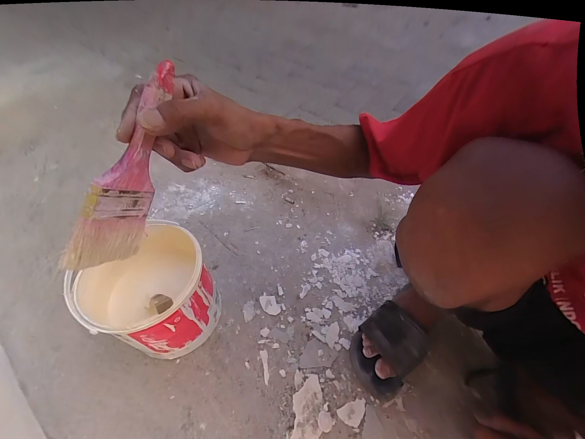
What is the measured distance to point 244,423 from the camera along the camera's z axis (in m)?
0.432

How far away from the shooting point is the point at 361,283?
23.30 inches

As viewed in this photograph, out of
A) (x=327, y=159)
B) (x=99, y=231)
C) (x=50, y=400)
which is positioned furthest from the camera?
(x=50, y=400)

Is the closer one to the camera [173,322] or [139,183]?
[139,183]

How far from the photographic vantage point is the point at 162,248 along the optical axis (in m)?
0.490

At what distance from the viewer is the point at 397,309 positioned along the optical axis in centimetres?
49.3

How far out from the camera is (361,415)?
0.437 meters

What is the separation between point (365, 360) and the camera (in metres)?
0.462

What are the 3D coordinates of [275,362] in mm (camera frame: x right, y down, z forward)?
(-32, 267, 488)

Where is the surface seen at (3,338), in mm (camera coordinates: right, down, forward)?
(-548, 226, 495)

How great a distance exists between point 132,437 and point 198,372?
0.125m

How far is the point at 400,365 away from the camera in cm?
45.1

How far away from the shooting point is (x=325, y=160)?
1.175 feet

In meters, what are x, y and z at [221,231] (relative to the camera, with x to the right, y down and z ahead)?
(-0.183, 0.032, 0.675)

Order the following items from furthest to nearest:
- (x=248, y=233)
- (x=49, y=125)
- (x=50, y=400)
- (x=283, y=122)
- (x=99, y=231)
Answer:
1. (x=49, y=125)
2. (x=248, y=233)
3. (x=50, y=400)
4. (x=283, y=122)
5. (x=99, y=231)

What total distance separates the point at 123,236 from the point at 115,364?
0.397 metres

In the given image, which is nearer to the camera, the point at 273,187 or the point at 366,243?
the point at 366,243

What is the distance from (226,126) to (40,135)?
3.843 feet

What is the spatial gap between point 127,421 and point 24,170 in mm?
860

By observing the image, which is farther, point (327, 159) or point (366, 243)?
point (366, 243)

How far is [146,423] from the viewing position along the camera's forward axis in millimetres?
431

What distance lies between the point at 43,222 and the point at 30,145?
1.495 feet

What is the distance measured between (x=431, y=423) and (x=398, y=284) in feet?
0.824
